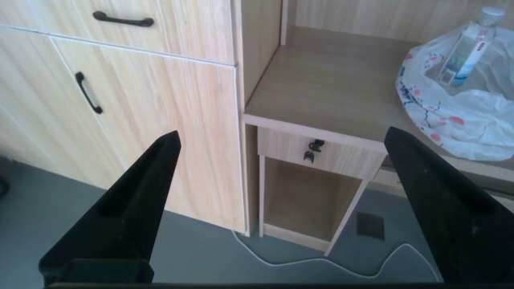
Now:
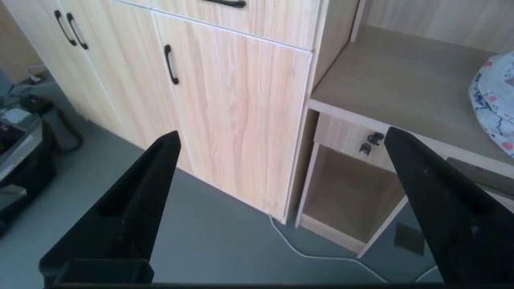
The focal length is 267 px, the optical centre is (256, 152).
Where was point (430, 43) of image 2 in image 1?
[357, 38]
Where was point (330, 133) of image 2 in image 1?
[272, 145]
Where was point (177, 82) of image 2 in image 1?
[100, 111]
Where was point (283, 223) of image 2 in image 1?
[247, 235]
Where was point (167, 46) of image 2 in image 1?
[79, 74]
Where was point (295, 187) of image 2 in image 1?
[251, 200]
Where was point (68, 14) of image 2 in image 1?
out of view
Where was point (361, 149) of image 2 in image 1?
[305, 157]
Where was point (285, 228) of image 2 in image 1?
[250, 240]
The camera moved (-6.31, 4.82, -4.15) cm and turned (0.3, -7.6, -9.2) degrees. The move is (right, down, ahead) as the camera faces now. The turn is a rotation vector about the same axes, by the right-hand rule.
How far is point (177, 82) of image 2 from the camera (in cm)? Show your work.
In image 1: (100, 111)
Lens distortion: small
With the camera's turn undone = (100, 111) rotated by (-0.3, 7.6, 9.2) degrees = (152, 95)
Disparity in x = 152 - 177 = -25 px
Pixels from centre = 152 - 256 = -104 px
Depth = (focal length × move right - pixels from centre × move ahead) / disparity = (267 × (-6.31) - (-104) × (-4.15)) / (-25) = (-1684.77 - 431.6) / (-25) = -2116.37 / (-25) = 84.7 cm
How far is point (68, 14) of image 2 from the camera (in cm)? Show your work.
In image 1: out of view, so can't triangulate
Estimated depth ≈ 93.5 cm
